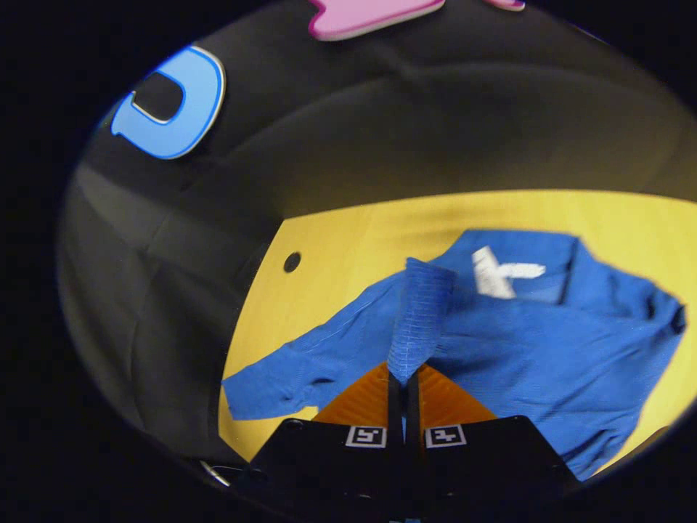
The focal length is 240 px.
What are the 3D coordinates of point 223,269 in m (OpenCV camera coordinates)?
(-0.423, 0.028, 0.701)

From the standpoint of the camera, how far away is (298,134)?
0.312 meters

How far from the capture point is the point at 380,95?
0.727 feet

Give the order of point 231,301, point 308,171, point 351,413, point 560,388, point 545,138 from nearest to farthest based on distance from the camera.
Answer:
point 351,413 → point 560,388 → point 545,138 → point 308,171 → point 231,301

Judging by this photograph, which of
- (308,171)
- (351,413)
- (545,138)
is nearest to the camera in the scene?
(351,413)

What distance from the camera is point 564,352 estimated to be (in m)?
0.141

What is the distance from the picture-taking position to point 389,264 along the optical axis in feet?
1.214

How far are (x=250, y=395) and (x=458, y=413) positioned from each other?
45.7 cm

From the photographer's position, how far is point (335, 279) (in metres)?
0.423

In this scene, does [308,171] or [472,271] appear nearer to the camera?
[472,271]

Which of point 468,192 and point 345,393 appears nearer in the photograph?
point 345,393

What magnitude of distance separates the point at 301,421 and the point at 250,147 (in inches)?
17.40

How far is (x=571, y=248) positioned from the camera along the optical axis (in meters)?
0.190

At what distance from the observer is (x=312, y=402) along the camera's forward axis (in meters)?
0.285

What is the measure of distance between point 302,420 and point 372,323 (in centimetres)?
24.3

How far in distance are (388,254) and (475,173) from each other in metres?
0.211

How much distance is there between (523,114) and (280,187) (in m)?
0.459

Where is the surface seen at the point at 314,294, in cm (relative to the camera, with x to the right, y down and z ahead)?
(-6.6, 7.0, 43.3)

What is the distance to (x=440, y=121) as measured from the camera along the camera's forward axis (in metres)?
0.237

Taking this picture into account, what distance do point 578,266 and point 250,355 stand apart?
24.29 inches

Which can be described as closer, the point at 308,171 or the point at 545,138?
the point at 545,138

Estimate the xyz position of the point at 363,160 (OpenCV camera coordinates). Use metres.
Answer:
(0.018, -0.186, 0.345)

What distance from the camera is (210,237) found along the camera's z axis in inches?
25.06
